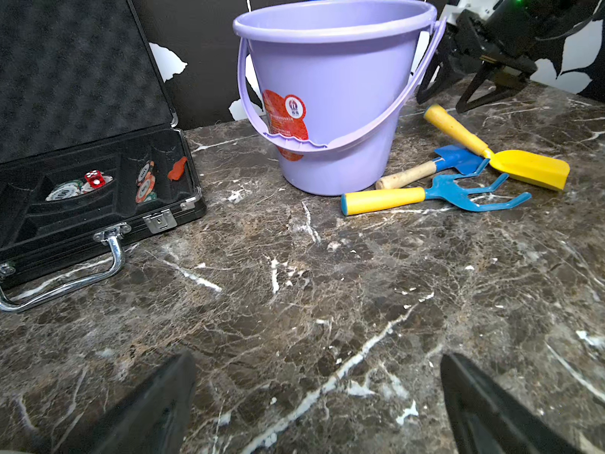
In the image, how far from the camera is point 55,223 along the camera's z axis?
0.336m

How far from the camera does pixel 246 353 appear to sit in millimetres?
213

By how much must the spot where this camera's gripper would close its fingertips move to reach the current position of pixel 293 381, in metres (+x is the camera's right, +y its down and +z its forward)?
(-0.012, 0.060, 0.099)

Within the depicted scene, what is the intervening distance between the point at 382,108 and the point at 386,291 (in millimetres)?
170

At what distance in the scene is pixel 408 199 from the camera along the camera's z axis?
0.984 feet

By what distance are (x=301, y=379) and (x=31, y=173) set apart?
1.519 feet

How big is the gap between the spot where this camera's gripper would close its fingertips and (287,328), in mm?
132

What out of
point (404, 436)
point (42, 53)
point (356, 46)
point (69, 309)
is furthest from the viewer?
point (42, 53)

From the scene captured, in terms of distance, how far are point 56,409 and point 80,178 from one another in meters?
0.320

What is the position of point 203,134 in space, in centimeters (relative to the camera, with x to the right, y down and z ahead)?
(-18.9, -16.7, 49.7)

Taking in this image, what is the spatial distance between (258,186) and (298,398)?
25.5cm

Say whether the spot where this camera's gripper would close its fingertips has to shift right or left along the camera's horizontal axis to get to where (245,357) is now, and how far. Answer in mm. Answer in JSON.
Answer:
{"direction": "left", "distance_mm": 51}

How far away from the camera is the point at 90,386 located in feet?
0.685

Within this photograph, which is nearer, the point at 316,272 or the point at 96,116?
the point at 316,272

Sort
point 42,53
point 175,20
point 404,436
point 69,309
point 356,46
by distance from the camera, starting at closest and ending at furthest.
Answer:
point 404,436, point 356,46, point 69,309, point 42,53, point 175,20

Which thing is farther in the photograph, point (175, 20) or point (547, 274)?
point (175, 20)

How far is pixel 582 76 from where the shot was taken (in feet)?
1.751

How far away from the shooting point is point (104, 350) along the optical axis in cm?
22.7

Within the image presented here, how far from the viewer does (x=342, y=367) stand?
7.78 inches

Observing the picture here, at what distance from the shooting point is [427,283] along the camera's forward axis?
0.238m

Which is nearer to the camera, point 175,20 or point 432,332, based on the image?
point 432,332

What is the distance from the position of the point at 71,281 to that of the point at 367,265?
0.297 metres

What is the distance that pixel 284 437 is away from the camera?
6.82 inches

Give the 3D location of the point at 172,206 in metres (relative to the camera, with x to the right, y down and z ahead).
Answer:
(-0.147, -0.022, 0.298)

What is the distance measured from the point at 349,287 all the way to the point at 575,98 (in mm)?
635

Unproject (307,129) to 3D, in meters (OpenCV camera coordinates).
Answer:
(0.005, -0.096, 0.265)

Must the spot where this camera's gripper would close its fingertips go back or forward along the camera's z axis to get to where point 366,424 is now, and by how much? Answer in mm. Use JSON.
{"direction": "forward", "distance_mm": 76}
